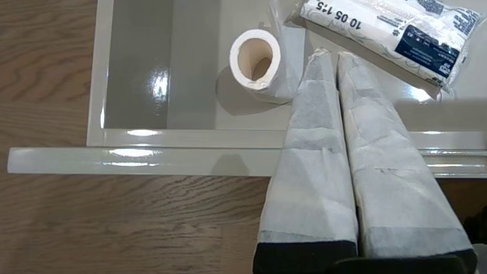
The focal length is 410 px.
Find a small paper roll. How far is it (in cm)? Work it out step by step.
Position in the image: (263, 80)
Endpoints: (232, 75), (283, 62)
Size in pixels = √((283 - 232)² + (75 - 62)²) = 53 px
Physical size ≈ 5.2 cm
Distance from the camera = focal length × physical size / size in pixels = 410 × 5.2 / 53 = 40.2 cm
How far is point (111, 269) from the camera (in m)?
0.848
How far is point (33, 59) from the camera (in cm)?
92.9
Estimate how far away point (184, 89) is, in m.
0.498
